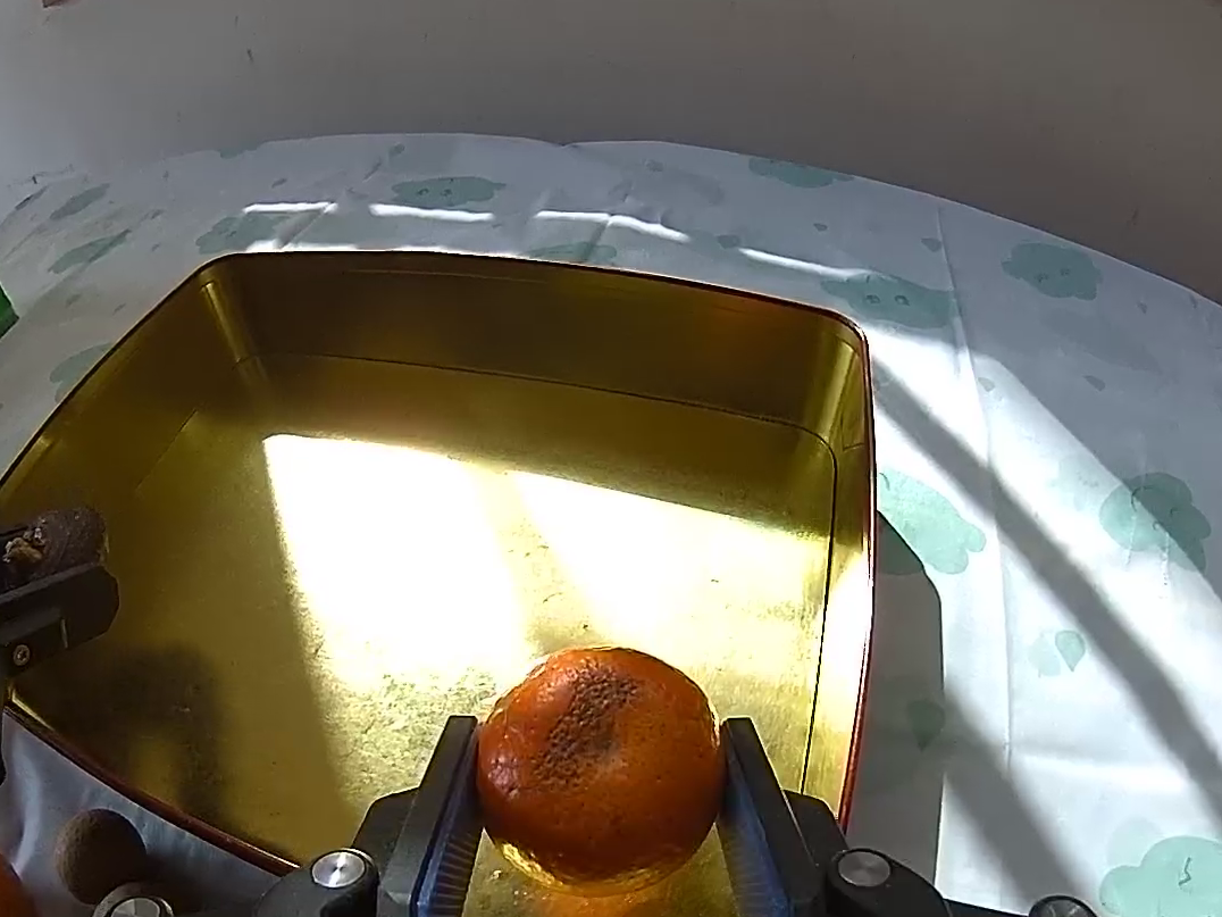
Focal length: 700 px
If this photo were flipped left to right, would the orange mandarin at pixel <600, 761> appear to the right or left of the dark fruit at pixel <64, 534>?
Left
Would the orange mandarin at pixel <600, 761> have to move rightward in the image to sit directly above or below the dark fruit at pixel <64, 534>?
No
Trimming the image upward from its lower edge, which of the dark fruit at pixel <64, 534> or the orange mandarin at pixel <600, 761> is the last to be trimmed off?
The dark fruit
